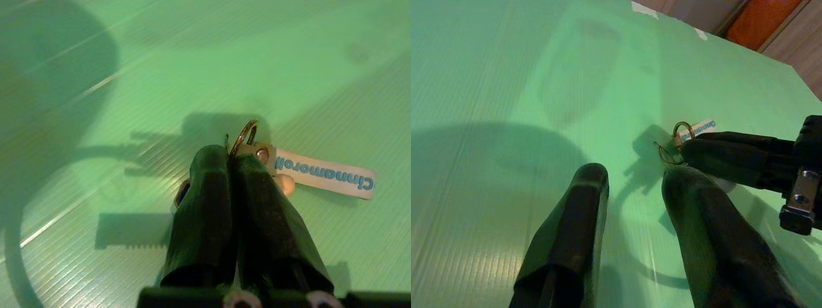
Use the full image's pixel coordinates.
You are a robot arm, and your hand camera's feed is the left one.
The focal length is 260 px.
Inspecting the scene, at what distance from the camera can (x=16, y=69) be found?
0.422 feet

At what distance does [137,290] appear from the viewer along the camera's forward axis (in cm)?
9.8

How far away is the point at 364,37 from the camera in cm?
16.9

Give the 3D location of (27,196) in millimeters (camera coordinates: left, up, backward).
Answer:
(74, -19, -108)

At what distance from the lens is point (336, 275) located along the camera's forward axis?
0.110 meters

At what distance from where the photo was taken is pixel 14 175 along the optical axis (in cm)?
11.0

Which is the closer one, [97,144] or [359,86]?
[97,144]

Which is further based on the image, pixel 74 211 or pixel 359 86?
pixel 359 86

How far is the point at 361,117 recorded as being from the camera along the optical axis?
0.145 metres

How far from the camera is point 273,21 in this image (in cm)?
16.3

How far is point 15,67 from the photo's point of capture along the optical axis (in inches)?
5.08

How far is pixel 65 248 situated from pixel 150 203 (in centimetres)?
3.7

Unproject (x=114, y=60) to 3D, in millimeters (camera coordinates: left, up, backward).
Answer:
(48, 47, -137)

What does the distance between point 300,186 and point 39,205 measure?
115mm

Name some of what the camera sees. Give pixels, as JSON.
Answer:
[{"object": "key ring", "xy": [242, 135]}]

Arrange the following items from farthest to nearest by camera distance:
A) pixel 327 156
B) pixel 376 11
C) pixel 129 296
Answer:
1. pixel 376 11
2. pixel 327 156
3. pixel 129 296

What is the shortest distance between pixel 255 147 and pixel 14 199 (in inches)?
4.13

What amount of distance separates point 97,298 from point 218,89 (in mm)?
107
